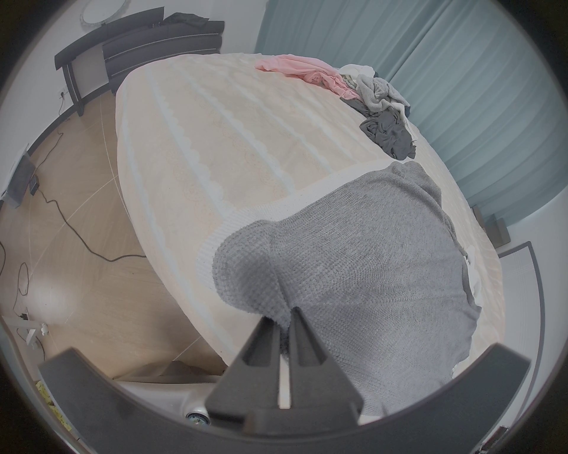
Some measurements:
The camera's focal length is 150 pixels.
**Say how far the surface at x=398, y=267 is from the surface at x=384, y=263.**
1.1 in.

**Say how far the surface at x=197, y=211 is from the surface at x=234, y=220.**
1.5 in.

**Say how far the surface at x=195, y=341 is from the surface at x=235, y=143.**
22.8 in.

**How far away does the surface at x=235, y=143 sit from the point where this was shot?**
6.9 in.

